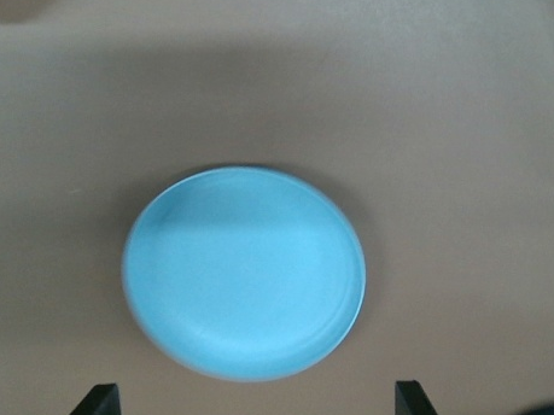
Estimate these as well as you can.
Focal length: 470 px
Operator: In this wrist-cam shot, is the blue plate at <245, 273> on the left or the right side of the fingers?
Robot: Left
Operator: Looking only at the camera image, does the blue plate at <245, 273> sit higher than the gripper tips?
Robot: Yes
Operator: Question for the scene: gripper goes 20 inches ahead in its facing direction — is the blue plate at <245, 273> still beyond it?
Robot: No
